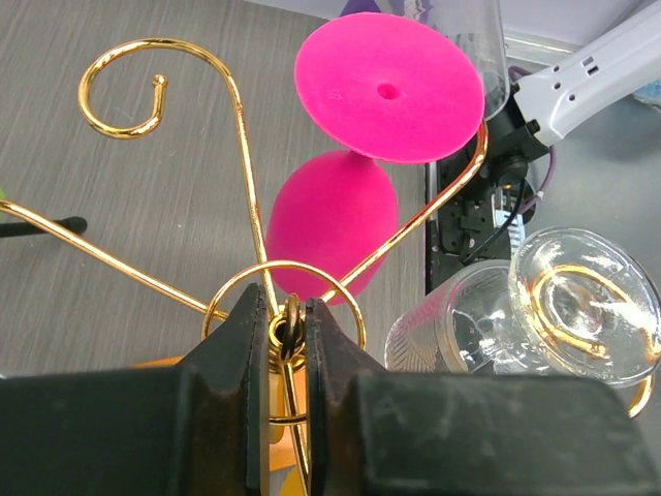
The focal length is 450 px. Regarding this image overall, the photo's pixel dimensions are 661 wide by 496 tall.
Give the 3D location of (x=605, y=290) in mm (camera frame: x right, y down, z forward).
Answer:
(93, 14, 156)

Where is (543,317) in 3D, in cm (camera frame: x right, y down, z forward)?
(6.9, 2.3, 14.9)

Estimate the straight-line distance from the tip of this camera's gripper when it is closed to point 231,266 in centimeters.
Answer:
35.5

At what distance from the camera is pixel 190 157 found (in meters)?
0.531

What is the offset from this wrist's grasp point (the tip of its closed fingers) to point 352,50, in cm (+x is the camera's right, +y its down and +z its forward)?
(2.2, -9.9, 3.3)

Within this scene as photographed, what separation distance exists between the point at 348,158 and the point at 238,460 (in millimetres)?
189

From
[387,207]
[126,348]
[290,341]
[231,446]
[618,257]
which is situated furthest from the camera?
[126,348]

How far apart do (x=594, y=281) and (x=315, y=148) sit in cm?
45.5

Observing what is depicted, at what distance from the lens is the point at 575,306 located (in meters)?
0.152

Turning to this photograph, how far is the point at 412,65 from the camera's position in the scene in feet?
0.605

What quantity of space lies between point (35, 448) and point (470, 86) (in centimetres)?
18.7

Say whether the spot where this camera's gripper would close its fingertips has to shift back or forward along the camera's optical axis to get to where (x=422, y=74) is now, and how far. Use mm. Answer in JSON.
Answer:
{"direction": "forward", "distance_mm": 34}

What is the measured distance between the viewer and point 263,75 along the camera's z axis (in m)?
0.602

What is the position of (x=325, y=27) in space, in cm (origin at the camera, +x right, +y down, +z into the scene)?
(-0.2, -9.0, 18.2)

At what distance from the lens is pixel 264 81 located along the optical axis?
599 mm

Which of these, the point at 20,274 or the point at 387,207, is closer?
the point at 387,207

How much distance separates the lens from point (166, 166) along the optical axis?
1.702 ft

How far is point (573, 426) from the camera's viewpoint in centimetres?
3.3

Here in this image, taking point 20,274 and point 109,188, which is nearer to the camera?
point 20,274

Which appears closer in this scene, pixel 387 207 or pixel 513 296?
pixel 513 296

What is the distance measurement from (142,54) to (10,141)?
19.8 cm

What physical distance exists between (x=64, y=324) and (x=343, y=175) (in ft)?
1.161

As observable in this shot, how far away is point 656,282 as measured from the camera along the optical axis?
0.612m

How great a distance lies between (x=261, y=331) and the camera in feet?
0.352

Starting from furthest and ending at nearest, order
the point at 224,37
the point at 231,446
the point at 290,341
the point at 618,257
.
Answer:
the point at 224,37 > the point at 618,257 > the point at 290,341 > the point at 231,446

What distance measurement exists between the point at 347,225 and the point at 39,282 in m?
0.368

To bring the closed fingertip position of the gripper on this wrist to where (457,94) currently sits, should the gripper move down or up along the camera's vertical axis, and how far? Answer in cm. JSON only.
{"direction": "up", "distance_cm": 7.9}
